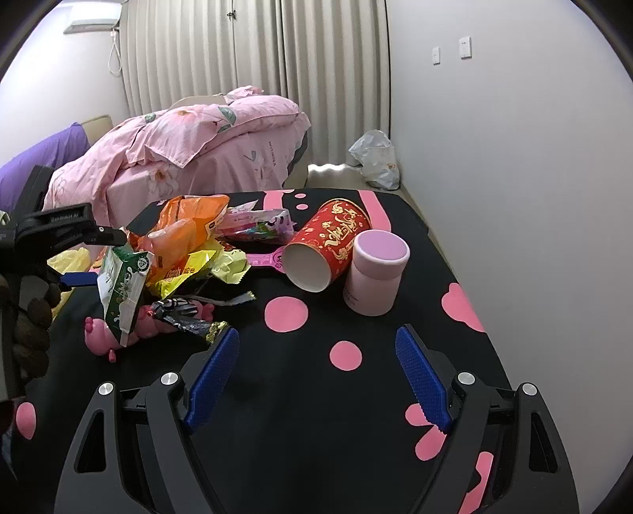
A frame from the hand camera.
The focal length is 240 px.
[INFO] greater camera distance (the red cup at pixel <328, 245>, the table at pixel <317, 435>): red cup
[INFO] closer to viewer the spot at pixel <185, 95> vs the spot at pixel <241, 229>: spot at pixel <241, 229>
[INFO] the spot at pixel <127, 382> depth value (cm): 14.9
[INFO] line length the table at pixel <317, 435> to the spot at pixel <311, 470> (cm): 2.7
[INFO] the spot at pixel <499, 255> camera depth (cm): 61.6
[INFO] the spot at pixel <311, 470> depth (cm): 11.9
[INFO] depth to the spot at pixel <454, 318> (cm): 21.9
